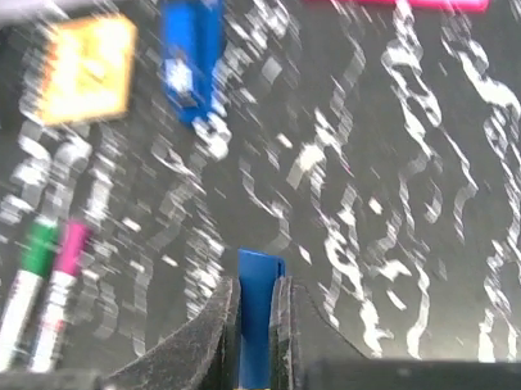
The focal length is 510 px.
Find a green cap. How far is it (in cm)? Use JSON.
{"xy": [36, 262], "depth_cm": 39.8}
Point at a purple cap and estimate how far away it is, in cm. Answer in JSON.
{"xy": [76, 236], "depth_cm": 39.6}
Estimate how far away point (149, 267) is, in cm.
37.9
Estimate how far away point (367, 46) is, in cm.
40.9
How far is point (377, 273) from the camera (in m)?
0.335
